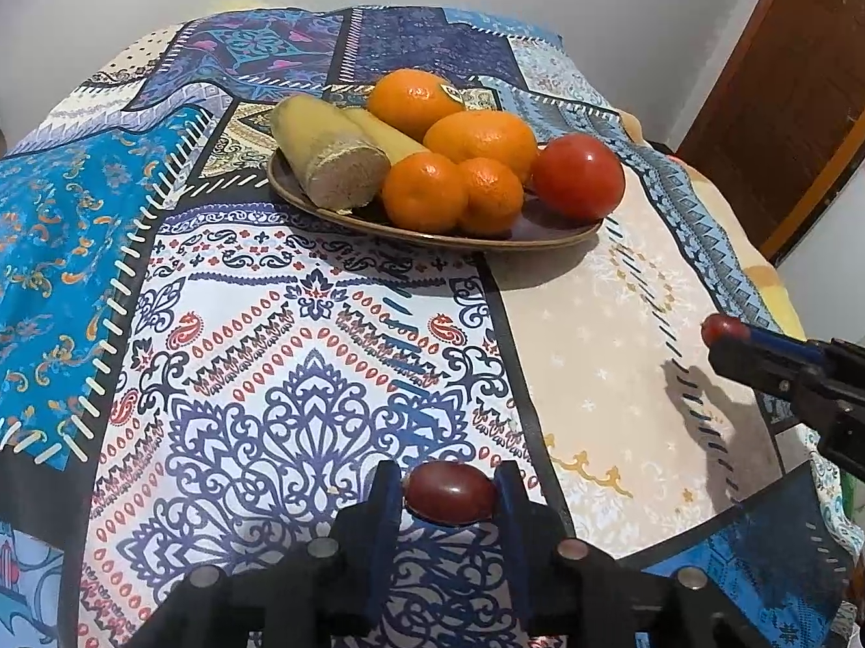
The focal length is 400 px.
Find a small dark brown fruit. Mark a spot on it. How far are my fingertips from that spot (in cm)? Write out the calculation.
Where the fingertips would meet: at (449, 475), depth ~ 13.1 cm
Small dark brown fruit: at (443, 493), depth ~ 11.7 cm
Ahead = object depth - fingertip depth = 11.7 - 13.1 = -1.4 cm
Right of the fingertips ~ -0.2 cm
Down from the fingertips ~ 0.2 cm
Distance = sqrt(ahead**2 + right**2 + down**2) = sqrt((-1.4)**2 + (-0.2)**2 + 0.2**2) = 1.4 cm
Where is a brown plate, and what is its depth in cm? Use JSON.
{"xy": [538, 227], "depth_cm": 20.0}
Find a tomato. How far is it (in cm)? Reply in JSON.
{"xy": [577, 177], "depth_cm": 17.5}
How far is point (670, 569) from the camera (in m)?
0.12
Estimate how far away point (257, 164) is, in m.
0.20
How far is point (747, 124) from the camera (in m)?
1.26
